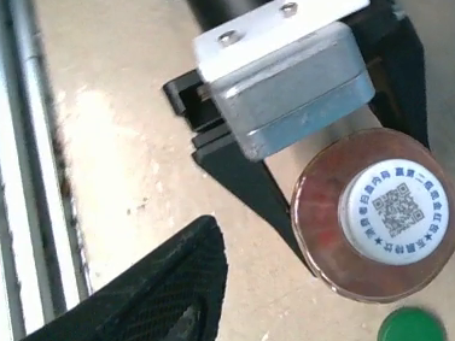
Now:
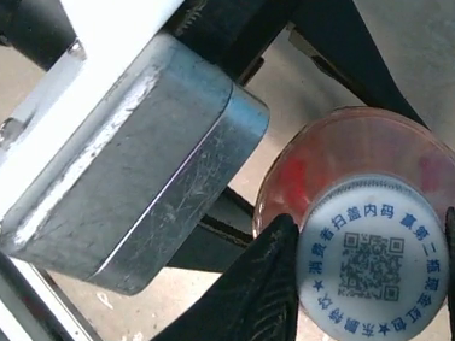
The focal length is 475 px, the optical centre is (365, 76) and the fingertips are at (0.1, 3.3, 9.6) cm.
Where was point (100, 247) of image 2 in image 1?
[263, 118]
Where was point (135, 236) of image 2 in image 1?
[282, 122]
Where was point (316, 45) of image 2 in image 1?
[390, 78]
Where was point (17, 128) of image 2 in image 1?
[235, 38]
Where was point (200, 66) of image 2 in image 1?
[356, 47]
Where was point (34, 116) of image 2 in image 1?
[246, 35]
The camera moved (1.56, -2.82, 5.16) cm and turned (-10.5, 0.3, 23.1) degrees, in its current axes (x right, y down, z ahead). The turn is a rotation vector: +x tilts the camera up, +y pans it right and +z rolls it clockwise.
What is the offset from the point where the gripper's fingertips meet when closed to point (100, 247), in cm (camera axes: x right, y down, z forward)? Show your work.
Same point in image 1: (263, 118)
Lens distortion: small
With the camera's turn undone = (263, 118) rotated by (10.5, -0.3, -23.1) degrees = (268, 70)
Parallax in y = 70 − 247 = -177 px
Pixels from centre = 70 − 76 = -6 px
Depth = (focal length × move down − pixels from centre × move ahead) / parallax = (475 × (-2.82) − (-6) × 5.16) / (-177) = (-1339.5 − (-30.96)) / (-177) = -1308.54 / (-177) = 7.4 cm
Right of the camera = (x − centre x) × depth / focal length = (100 − 365) × 7.4 / 475 = -4.1 cm
Down from the camera = (y − centre y) × depth / focal length = (247 − 76) × 7.4 / 475 = 2.7 cm
Offset = (right, down, depth) − fingertips = (-4.1, 2.7, 7.4) − (0.1, 3.3, 9.6) = (-4.2, -0.6, -2.2) cm
Would closing now pinch that exact spot? maybe
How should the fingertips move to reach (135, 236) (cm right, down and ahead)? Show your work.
Same point in image 1: (282, 122)
Lens distortion: small
With the camera's turn undone = (282, 122) rotated by (10.5, -0.3, -23.1) degrees = (287, 66)
Parallax in y = 66 − 236 = -170 px
Pixels from centre = 66 − 76 = -10 px
Depth = (focal length × move down − pixels from centre × move ahead) / parallax = (475 × (-2.82) − (-10) × 5.16) / (-170) = (-1339.5 − (-51.6)) / (-170) = -1287.9 / (-170) = 7.6 cm
Right of the camera = (x − centre x) × depth / focal length = (135 − 365) × 7.6 / 475 = -3.7 cm
Down from the camera = (y − centre y) × depth / focal length = (236 − 76) × 7.6 / 475 = 2.6 cm
Offset = (right, down, depth) − fingertips = (-3.7, 2.6, 7.6) − (0.1, 3.3, 9.6) = (-3.8, -0.7, -2.0) cm
Would closing now pinch that exact spot? maybe
